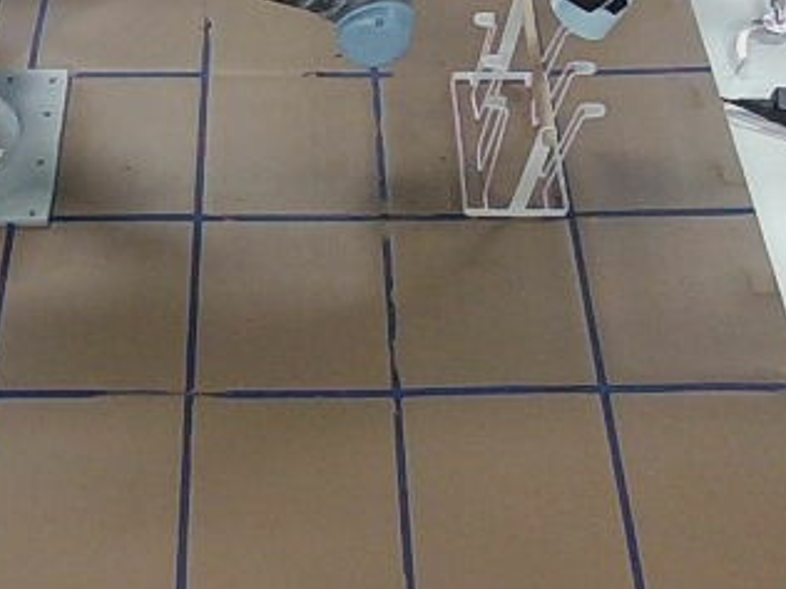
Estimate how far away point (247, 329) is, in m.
1.101
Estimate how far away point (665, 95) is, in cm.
126.7
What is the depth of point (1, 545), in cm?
97.9
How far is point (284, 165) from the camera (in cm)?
122.1
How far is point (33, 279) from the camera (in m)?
1.140
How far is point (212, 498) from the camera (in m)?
1.001
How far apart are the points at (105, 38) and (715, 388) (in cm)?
93.2
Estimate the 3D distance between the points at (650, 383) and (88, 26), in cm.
90.7
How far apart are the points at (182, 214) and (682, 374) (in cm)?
63.4
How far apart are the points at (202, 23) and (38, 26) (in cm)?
24.0
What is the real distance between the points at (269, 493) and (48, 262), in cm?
40.4
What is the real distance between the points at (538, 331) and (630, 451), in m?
0.168
